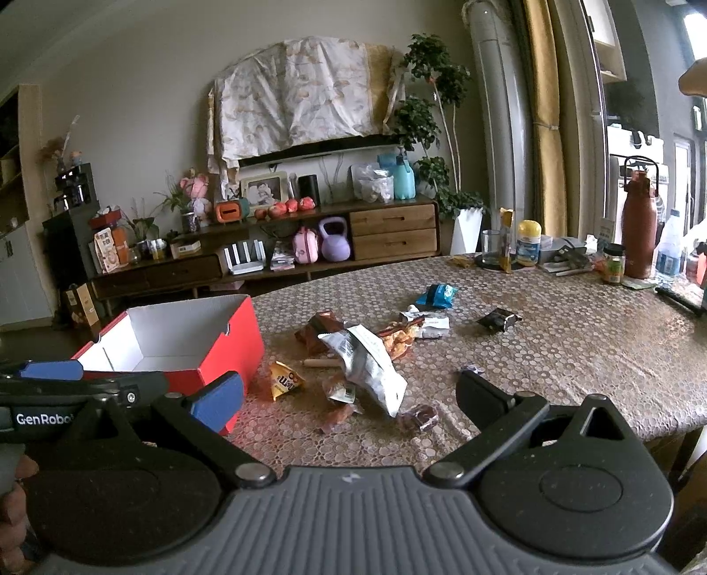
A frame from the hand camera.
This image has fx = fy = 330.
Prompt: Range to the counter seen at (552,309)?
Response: I'd say 21.8 inches.

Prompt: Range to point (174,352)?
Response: It's about 22.3 inches away.

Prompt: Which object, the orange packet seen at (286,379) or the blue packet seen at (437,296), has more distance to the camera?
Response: The blue packet, by depth.

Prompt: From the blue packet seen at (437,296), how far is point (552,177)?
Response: Straight line: 59.8 inches.

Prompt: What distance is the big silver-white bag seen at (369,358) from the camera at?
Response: Its depth is about 15.6 inches.

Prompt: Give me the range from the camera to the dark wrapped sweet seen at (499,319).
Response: Roughly 20.0 inches from the viewpoint.

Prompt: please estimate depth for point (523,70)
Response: It's about 55.3 inches away.

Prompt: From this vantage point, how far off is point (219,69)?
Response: Close to 68.7 inches.

